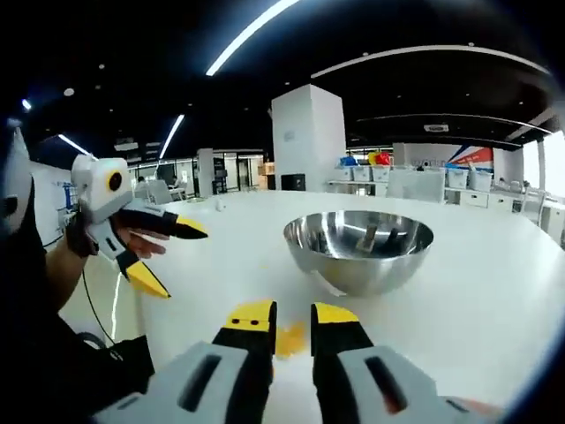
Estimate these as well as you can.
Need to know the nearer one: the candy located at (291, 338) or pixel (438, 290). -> Of the candy located at (291, 338) and pixel (438, 290), nearest the camera position is the candy located at (291, 338).
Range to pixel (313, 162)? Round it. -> In this image, the depth of pixel (313, 162) is roughly 9 feet.
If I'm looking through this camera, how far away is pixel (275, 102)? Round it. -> From where the picture was taken, pixel (275, 102) is about 11 feet away.
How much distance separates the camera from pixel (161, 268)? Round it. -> The camera's distance to pixel (161, 268) comes out to 1 foot.
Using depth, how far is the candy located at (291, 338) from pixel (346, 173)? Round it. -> The 3D distance between the candy located at (291, 338) and pixel (346, 173) comes to 9 feet.
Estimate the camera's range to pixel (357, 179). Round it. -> From the look of it, pixel (357, 179) is 8 feet from the camera.
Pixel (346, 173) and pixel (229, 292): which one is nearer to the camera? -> Looking at pixel (346, 173) and pixel (229, 292), what sits nearer the lens is pixel (229, 292).
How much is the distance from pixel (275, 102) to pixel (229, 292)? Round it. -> Straight-line distance, pixel (275, 102) to pixel (229, 292): 13 feet.
